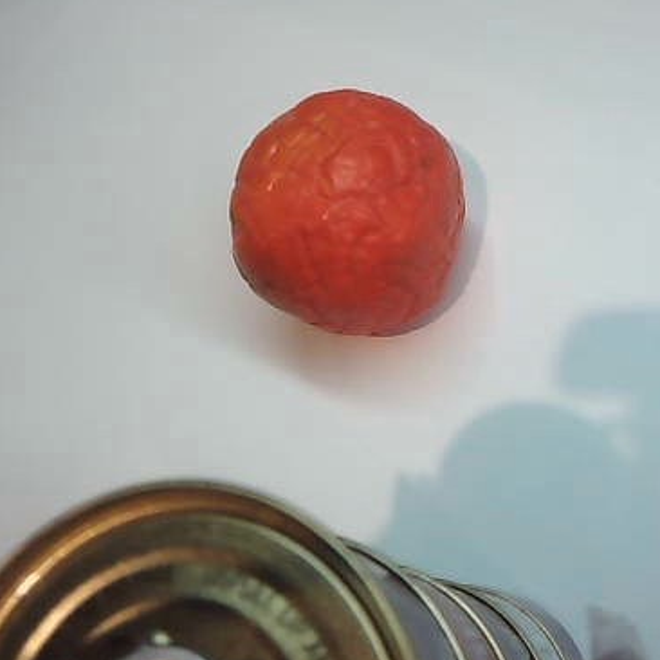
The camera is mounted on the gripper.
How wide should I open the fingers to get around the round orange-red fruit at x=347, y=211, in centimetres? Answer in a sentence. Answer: The span of the round orange-red fruit at x=347, y=211 from edge to edge is 7.0 cm.
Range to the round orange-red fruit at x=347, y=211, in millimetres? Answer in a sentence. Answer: The round orange-red fruit at x=347, y=211 sits 224 mm from the camera.
